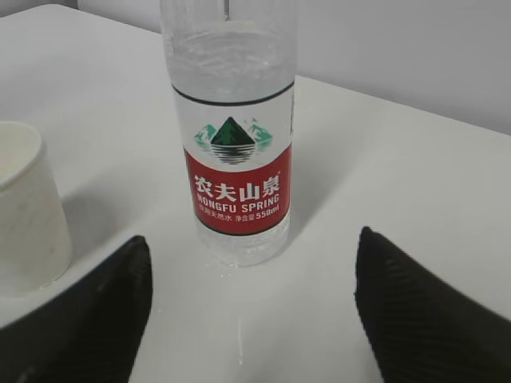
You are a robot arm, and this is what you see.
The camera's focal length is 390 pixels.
Using the camera's axis convention (x forward, y left, z up), give the vector in cm that goes from the gripper's fingertips to the bottle.

(4.9, 1.0, 8.1)

I'm trying to figure out where the cup is compared to the tips of the gripper fingers. Can you give me x, y, z in cm? The axes follow the camera: x forward, y left, z up.

(10.6, 12.7, -0.7)

